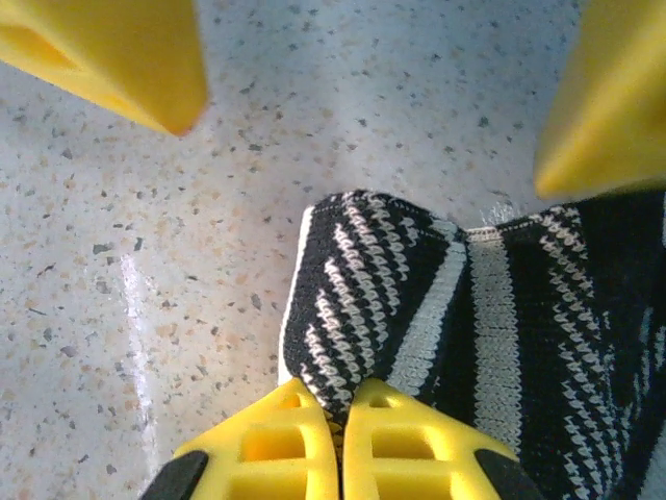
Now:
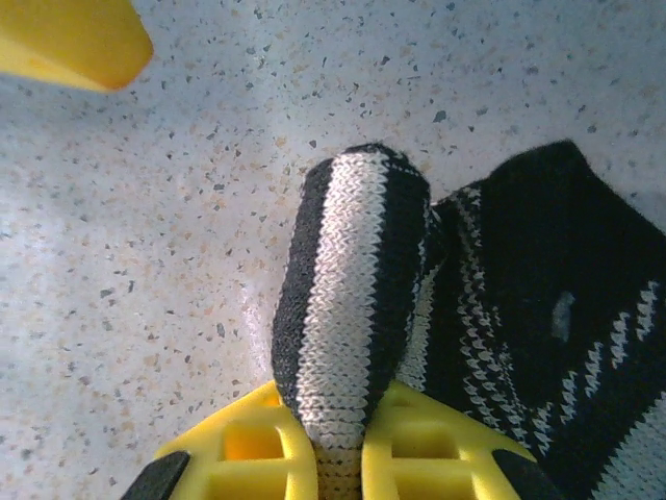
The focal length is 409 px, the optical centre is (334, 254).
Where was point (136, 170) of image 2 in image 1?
hidden
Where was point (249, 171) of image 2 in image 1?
[292, 137]
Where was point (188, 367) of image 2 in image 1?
[215, 339]
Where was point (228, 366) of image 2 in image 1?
[265, 340]
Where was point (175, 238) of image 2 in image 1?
[199, 195]
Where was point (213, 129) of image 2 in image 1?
[249, 84]
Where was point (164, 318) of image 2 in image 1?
[185, 284]
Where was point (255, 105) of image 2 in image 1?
[299, 69]
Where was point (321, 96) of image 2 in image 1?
[371, 76]
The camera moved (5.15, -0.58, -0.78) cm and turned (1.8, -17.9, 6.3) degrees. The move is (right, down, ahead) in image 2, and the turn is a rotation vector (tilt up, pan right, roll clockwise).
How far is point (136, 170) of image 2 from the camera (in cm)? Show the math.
In image 1: hidden, so can't triangulate
Depth by eye ~ 14.9 cm
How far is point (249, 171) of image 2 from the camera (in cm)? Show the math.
In image 1: (292, 137)
Lens distortion: small
Corrected for the turn = (292, 137) rotated by (-1.8, 17.9, -6.3) degrees = (409, 148)
Shift in x = 409 - 249 = 160 px
Pixels from centre = 409 - 334 = 75 px
Depth = (focal length * move right - pixels from centre * move ahead) / shift = (409 * 5.15 - 75 * (-0.78)) / 160 = (2106.35 - (-58.5)) / 160 = 2164.85 / 160 = 13.5 cm
